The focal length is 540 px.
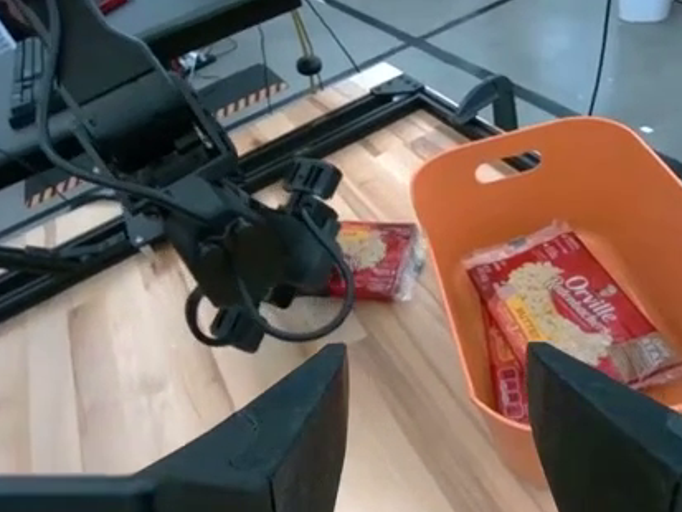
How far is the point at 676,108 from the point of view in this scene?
7.000 ft

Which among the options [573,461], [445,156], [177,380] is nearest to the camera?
[573,461]

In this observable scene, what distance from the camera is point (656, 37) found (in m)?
2.588

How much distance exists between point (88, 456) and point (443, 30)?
3300mm

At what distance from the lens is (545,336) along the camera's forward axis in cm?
39.3

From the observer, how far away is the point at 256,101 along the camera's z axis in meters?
2.946

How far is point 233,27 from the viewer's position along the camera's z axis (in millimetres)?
953

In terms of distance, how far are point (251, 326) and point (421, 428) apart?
0.163m

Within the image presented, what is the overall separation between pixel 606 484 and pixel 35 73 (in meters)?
1.241

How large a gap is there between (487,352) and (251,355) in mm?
226

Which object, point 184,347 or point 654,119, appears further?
point 654,119

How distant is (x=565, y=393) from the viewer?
8.2 centimetres

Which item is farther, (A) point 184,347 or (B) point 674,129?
(B) point 674,129

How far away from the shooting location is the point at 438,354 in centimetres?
46.0

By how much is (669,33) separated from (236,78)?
234.4 cm

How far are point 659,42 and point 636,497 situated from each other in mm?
3123

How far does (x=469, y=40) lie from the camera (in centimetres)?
308.8

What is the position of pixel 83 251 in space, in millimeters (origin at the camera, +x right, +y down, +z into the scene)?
(-320, -4, 700)

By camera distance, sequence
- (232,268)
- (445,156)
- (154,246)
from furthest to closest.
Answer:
(154,246) → (445,156) → (232,268)

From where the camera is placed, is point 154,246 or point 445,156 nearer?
point 445,156

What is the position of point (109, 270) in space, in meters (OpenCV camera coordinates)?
(-0.287, 0.018, 0.699)

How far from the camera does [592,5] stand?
301.0 centimetres

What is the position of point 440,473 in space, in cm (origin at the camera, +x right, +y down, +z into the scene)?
(7.3, 16.0, 38.4)
